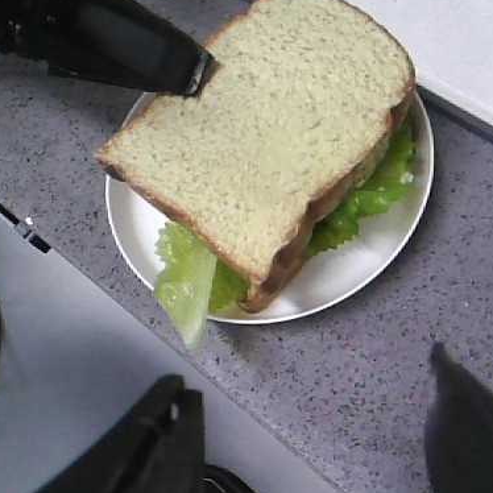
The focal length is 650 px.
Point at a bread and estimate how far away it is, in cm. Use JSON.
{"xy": [251, 160], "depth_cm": 30.1}
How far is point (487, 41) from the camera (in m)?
0.375
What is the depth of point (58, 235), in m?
0.386
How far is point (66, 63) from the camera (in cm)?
30.7
